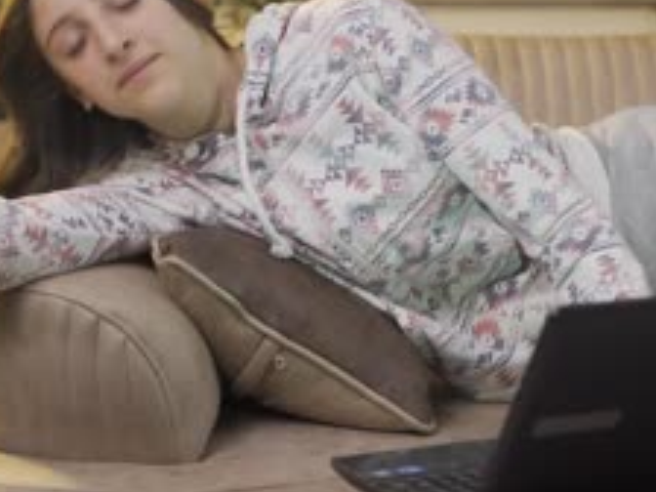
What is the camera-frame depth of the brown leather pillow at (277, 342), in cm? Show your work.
Edges: (151, 262), (437, 424)
Real size across the line of sight ≈ 33.2 cm
Size in the image = √((437 − 151)² + (424 − 262)²) = 329 px
Focal length ≈ 2040 px
Distance = focal length × real size ÷ size in the image = 2040 × 33.2 ÷ 329 = 205.9 cm
